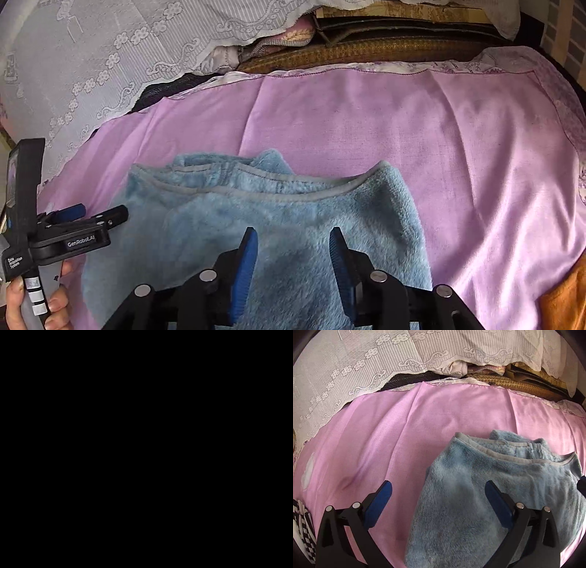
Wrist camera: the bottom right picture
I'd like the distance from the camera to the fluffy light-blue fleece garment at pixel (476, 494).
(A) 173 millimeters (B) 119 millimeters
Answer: (B) 119 millimeters
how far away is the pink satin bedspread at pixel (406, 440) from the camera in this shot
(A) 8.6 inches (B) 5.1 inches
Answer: (A) 8.6 inches
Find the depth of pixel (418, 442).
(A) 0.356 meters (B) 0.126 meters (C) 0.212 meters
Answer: (C) 0.212 meters
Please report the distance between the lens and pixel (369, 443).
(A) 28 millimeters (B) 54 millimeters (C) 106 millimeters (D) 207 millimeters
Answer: (D) 207 millimeters
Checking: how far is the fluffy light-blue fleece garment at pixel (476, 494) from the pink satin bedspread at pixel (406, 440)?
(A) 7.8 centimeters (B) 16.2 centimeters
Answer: (B) 16.2 centimeters
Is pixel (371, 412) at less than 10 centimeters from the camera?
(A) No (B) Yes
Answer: (A) No
